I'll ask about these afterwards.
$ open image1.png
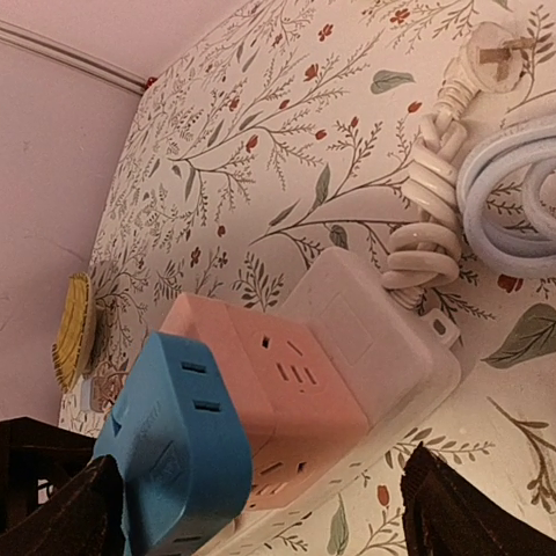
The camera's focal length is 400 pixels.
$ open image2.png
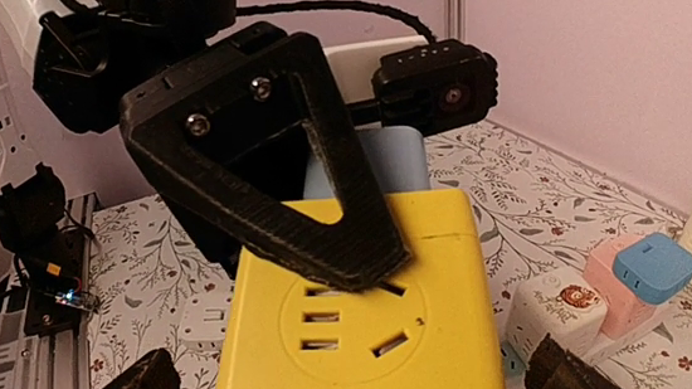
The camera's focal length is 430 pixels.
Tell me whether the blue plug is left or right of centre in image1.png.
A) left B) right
A
